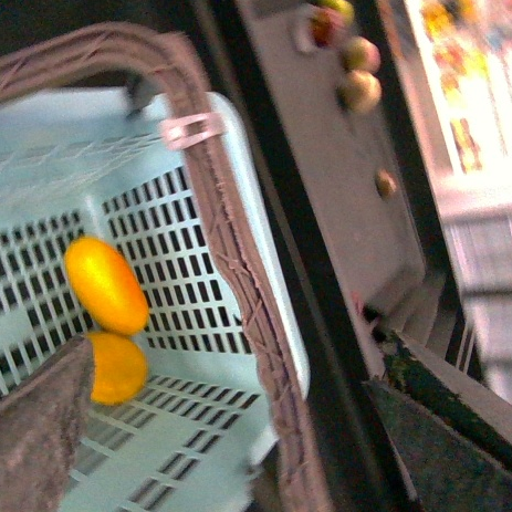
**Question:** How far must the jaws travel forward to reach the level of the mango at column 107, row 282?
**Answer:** ~27.4 cm

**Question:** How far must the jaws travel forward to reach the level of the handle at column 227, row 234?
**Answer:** ~9.1 cm

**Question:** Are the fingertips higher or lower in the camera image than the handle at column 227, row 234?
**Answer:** Lower

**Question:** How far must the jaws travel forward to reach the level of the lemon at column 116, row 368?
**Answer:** ~23.5 cm

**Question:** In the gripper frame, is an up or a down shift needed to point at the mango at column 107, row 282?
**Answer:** Down

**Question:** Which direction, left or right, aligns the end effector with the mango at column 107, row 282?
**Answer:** Left

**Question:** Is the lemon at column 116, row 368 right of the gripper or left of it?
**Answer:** Left

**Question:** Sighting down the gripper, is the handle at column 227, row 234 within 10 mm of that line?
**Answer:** Nope

